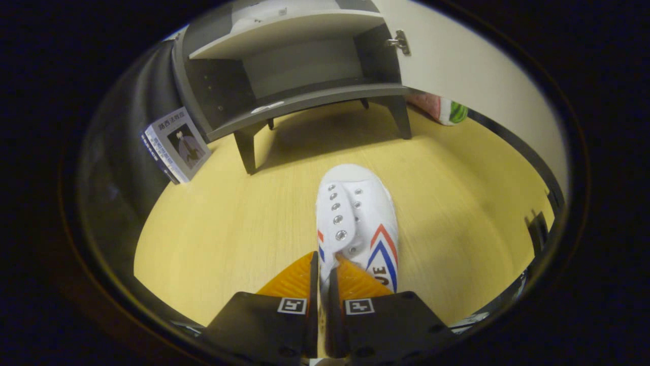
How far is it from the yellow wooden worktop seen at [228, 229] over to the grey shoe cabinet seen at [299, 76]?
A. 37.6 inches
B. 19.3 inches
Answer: B.
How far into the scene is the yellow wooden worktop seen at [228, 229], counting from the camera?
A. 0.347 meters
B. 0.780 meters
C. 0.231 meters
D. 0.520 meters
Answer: C.
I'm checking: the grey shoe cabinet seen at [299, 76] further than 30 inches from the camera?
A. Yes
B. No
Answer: B.
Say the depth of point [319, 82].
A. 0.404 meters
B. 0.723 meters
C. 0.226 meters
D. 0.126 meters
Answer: A.
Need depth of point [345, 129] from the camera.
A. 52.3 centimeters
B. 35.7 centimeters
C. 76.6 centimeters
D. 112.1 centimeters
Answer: B.
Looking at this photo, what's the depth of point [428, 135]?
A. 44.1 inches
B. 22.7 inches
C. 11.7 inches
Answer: C.
